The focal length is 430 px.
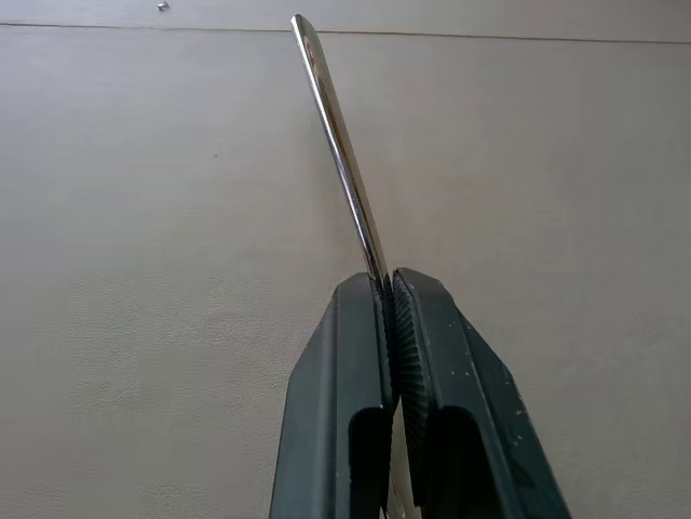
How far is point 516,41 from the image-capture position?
0.175 m

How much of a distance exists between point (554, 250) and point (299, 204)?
7.6cm

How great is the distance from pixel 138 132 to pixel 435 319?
4.77 inches

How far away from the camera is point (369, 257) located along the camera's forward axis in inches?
4.64

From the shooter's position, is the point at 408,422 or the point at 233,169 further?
the point at 233,169

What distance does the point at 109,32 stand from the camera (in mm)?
168

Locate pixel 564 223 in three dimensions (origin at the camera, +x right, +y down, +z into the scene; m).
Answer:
(0.067, -0.012, 0.131)

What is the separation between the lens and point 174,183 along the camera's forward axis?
0.432 ft

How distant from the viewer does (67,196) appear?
12.9 cm

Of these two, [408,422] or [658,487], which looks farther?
[658,487]

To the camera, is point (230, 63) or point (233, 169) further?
point (230, 63)

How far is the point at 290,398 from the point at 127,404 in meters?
0.055

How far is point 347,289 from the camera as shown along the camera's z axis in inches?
3.35

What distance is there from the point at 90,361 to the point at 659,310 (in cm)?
15.1

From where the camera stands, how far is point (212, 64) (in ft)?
0.516

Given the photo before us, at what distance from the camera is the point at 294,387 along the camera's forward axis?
0.218 feet

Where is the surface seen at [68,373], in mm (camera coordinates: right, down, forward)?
(-67, 26, 102)
